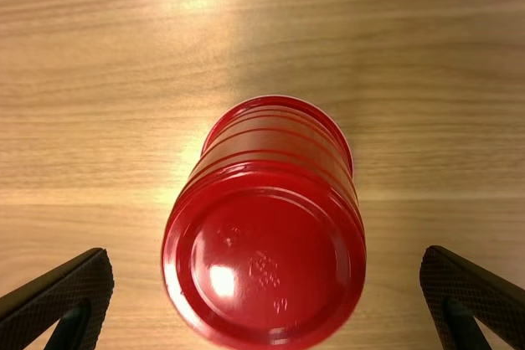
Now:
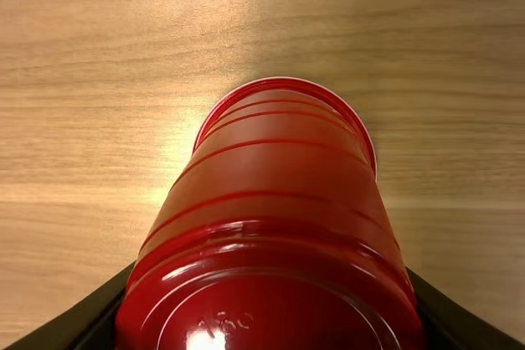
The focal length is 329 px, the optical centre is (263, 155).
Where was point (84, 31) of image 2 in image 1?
[115, 57]
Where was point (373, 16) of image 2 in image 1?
[354, 39]
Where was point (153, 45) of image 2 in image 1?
[173, 67]
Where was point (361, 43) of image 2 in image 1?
[345, 61]
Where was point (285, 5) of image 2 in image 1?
[282, 32]
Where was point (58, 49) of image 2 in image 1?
[93, 72]
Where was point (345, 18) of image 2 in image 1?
[331, 41]
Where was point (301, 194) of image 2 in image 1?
moved
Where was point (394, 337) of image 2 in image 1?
on the gripper
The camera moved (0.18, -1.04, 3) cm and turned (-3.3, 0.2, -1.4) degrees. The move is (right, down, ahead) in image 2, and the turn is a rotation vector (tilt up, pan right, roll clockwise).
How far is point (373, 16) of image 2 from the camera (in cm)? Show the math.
Match in image 1: (354, 39)
Lens distortion: small
Without the rotation = (354, 39) rotated by (3.3, -0.2, 1.4) degrees = (358, 20)
Shift in x = 358 − 373 = -15 px
Pixels from centre = 358 − 263 = 95 px
Depth = (focal length × move right − pixels from centre × move ahead) ÷ shift = (329 × 0.18 − 95 × 3) ÷ (-15) = (59.22 − 285) ÷ (-15) = -225.78 ÷ (-15) = 15.1 cm
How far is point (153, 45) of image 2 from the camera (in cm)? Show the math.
Match in image 1: (173, 67)
Lens distortion: small
Without the rotation = (173, 67) rotated by (3.3, -0.2, 1.4) degrees = (173, 44)
Shift in x = 173 − 153 = 20 px
Pixels from centre = 173 − 263 = -90 px
Depth = (focal length × move right − pixels from centre × move ahead) ÷ shift = (329 × 0.18 − (-90) × 3) ÷ 20 = (59.22 − (-270)) ÷ 20 = 329.22 ÷ 20 = 16.5 cm
